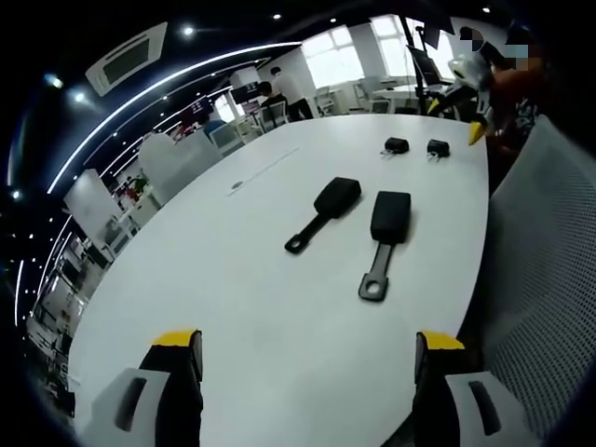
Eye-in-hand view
Q1. Next, the distance between the point at (371, 382) and the point at (223, 212). [meters] No need to be exact.
A1. 0.46 meters

Q2. Which of these two is further from the camera: the point at (198, 120), the point at (277, 294)?
A2. the point at (198, 120)

Q3. Give me the range from the camera to the point at (211, 214). [meters] No need to be exact.
A3. 0.48 meters

Q4. Checking: how far is the point at (429, 242) from my camera right now, in meters? No need to be exact.
A4. 0.22 meters

